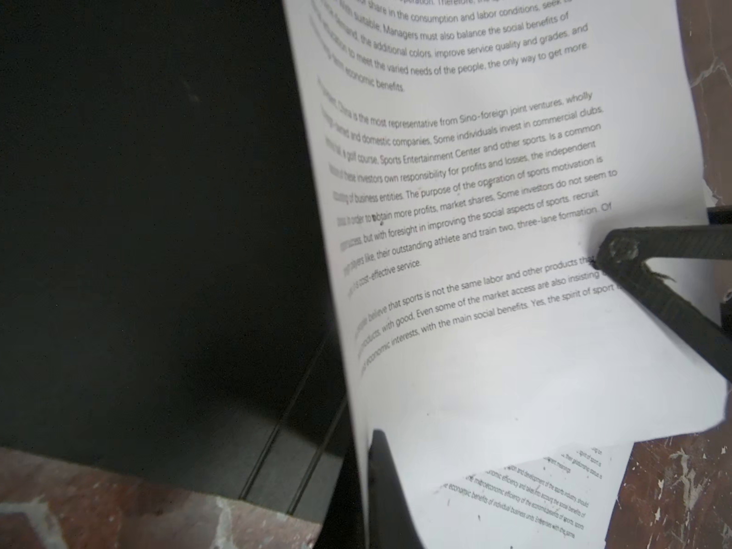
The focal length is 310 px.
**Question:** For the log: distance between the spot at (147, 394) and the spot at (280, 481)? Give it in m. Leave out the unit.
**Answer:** 0.055

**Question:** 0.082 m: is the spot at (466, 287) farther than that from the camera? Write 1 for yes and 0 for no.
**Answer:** 1

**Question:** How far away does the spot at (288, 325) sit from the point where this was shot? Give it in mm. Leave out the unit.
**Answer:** 115

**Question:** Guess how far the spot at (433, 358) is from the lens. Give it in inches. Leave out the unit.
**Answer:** 5.2

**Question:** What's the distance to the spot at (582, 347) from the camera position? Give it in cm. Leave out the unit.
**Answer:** 14.3

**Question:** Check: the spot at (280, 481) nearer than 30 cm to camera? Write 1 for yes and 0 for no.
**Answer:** 1

